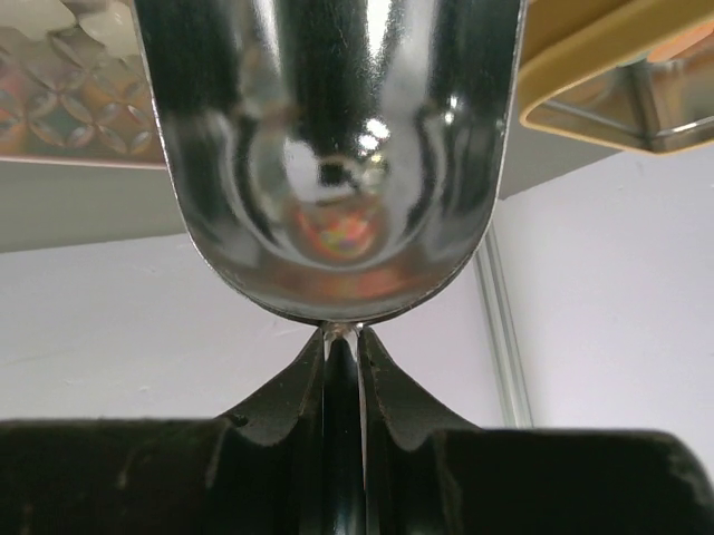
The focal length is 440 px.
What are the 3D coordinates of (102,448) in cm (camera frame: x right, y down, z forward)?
(-1.9, 1.3, 3.2)

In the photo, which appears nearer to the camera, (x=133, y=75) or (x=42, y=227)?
(x=133, y=75)

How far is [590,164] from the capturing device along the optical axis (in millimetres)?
526

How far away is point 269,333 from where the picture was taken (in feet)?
1.807

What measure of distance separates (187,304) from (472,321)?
1.343ft

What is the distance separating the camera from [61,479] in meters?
0.031

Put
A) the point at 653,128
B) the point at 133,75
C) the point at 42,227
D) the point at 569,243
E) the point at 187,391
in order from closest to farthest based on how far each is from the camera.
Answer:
the point at 133,75 → the point at 653,128 → the point at 42,227 → the point at 187,391 → the point at 569,243

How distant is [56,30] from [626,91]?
0.860 ft

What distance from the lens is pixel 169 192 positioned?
1.120 ft

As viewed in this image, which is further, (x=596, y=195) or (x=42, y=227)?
(x=596, y=195)

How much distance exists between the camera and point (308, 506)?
6.0 centimetres

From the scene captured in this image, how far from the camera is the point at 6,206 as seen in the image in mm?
307

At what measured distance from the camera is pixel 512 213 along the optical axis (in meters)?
0.651

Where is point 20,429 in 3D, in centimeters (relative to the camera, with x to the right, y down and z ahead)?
(-2.6, 1.2, 3.4)

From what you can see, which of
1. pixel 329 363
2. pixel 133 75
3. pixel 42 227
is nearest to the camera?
pixel 329 363

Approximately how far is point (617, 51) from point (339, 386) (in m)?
0.111

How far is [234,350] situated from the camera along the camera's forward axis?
533 millimetres

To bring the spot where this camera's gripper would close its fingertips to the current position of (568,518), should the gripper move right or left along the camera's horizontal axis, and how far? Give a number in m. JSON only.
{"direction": "right", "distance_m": 0.018}

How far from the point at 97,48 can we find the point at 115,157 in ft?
0.114

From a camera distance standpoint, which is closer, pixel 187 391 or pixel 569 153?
pixel 569 153

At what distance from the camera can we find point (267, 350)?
547 millimetres

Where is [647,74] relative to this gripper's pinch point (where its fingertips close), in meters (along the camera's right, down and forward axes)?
(0.170, -0.133, 0.098)

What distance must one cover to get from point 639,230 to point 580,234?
0.250ft

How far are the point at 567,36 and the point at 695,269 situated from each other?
1.390 feet

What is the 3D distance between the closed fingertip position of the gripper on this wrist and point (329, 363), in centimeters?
4.5

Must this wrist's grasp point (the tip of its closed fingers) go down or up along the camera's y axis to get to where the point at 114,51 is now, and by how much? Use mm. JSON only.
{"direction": "up", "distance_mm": 91}

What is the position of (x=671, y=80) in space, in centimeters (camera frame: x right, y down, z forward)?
(18.4, -11.2, 25.3)
